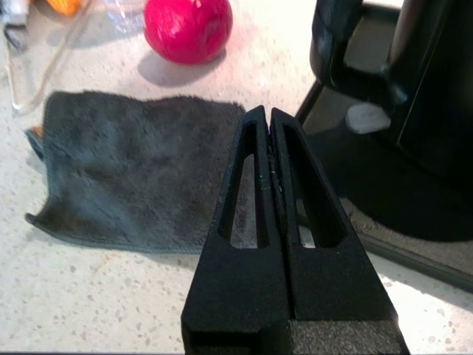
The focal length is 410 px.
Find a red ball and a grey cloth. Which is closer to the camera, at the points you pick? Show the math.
Red ball: at (189, 11), depth ~ 34.0 cm
Grey cloth: at (133, 152), depth ~ 28.6 cm
Compare the depths: 28.6 < 34.0
Answer: grey cloth
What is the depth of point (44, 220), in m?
0.291
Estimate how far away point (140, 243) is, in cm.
26.9
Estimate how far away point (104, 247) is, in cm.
27.7
